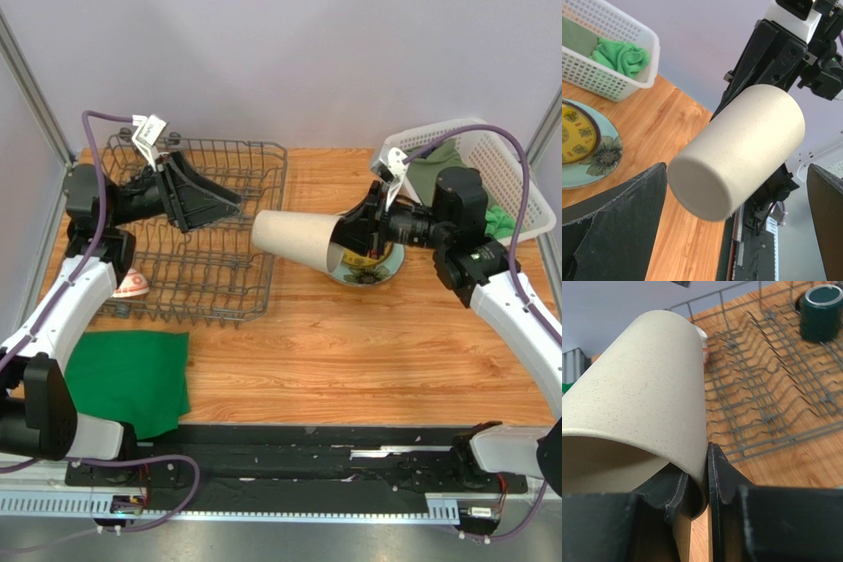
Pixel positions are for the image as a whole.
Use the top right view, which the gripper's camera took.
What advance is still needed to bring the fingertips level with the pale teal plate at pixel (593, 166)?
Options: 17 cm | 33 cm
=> 17 cm
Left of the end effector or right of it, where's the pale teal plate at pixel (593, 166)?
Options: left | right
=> left
